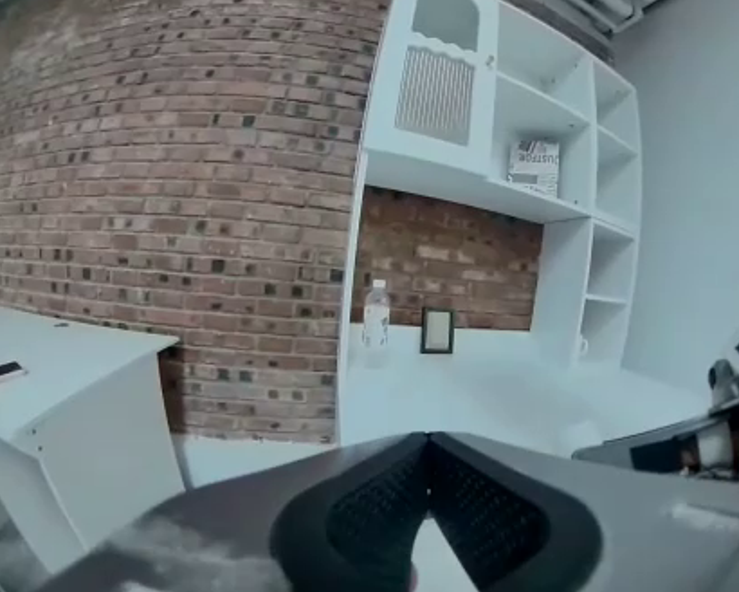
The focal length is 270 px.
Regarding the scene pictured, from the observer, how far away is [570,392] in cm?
56.3

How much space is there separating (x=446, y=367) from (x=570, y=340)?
42.5 centimetres

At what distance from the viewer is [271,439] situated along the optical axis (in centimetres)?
91.3

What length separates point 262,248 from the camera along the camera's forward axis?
2.743 ft

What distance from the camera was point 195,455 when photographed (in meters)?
0.863

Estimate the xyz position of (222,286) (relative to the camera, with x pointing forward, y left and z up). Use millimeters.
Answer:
(834, 467, 30)

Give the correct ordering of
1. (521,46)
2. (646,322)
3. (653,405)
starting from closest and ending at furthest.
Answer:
(653,405)
(521,46)
(646,322)

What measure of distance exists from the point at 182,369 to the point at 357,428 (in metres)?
0.748

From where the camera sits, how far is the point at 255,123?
77.8 centimetres

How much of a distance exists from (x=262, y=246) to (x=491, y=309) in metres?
0.831

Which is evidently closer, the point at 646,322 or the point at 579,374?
the point at 579,374

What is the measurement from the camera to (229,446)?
34.72 inches

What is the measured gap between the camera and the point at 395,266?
89.2 cm

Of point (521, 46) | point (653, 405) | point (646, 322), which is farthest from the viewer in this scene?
point (646, 322)

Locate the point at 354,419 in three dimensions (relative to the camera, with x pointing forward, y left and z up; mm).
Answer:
(446, 30, -211)

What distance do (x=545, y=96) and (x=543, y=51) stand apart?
0.320m

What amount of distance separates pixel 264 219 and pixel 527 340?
1.009m

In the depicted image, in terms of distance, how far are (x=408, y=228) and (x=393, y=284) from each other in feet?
0.636

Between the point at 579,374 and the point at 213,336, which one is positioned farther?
the point at 213,336

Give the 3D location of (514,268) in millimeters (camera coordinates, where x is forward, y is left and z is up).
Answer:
(948, -559, 109)

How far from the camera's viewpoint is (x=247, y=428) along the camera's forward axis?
2.944 feet

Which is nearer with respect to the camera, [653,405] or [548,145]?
[653,405]

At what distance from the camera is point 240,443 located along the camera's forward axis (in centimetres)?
89.6
